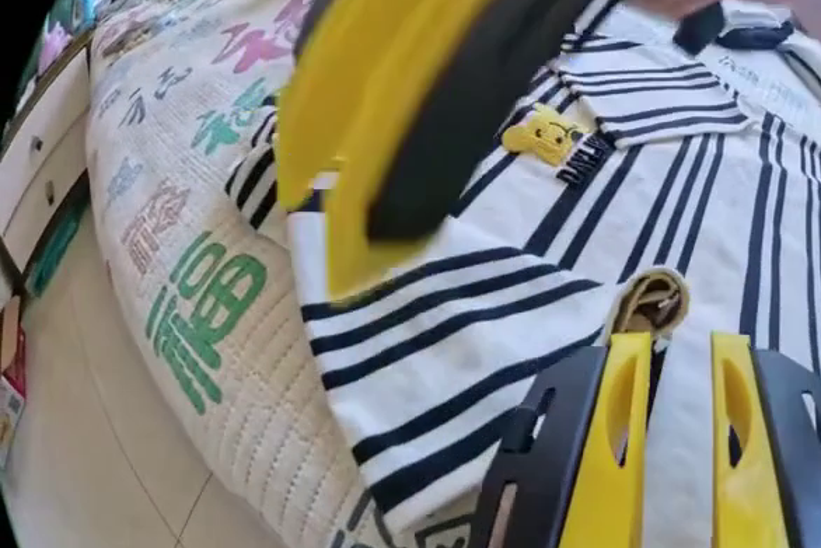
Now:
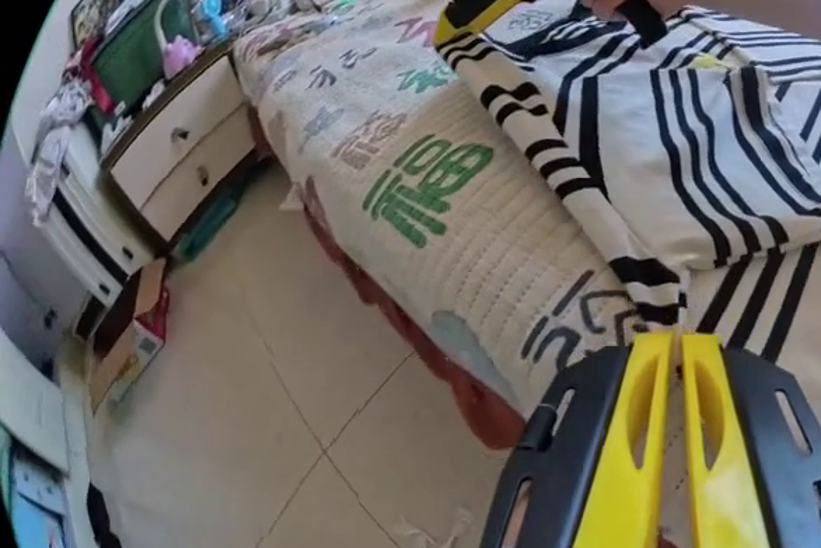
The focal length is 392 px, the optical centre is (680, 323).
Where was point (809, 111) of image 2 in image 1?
[661, 183]
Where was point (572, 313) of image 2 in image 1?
[368, 530]
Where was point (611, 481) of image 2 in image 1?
moved
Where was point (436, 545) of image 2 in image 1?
out of view
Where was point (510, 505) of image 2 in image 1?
on the gripper
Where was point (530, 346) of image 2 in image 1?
out of view
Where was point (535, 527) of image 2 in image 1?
on the gripper
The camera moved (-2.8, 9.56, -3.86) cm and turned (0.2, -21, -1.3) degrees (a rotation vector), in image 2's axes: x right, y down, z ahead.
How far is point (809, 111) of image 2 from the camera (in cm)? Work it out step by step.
Match in image 1: (661, 183)
Lens distortion: too large to triangulate
Depth ≈ 33.0 cm
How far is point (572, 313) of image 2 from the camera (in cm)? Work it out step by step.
Match in image 1: (368, 530)
Lens distortion: too large to triangulate
Depth ≈ 20.8 cm
